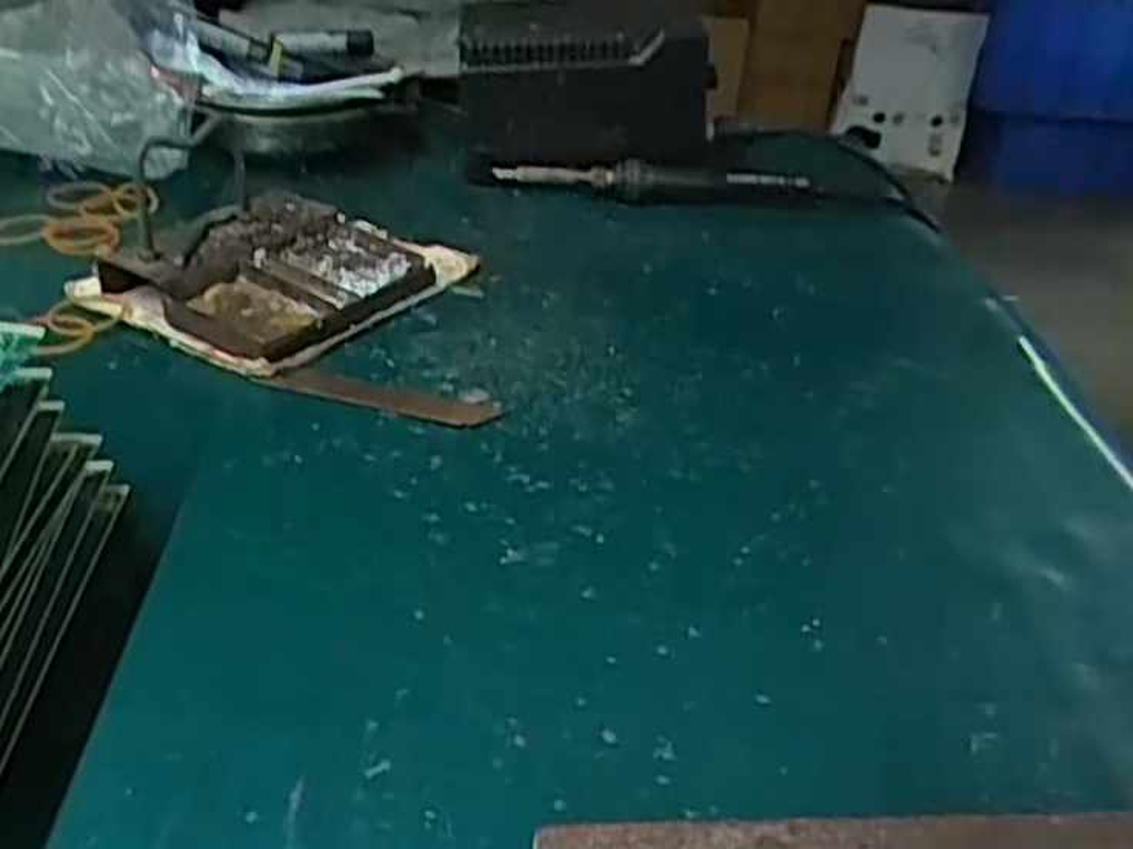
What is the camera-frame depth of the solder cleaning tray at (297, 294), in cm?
51.4
